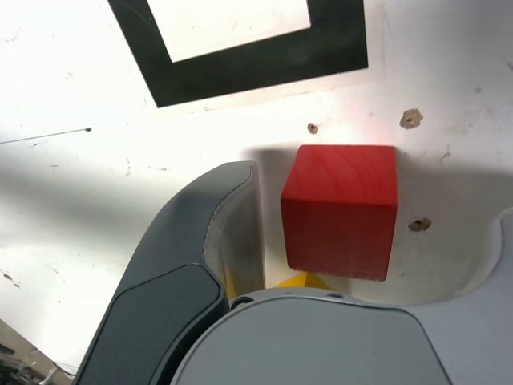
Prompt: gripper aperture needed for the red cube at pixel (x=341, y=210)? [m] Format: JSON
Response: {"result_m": 0.038}

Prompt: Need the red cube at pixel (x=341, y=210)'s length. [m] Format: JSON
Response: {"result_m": 0.054}

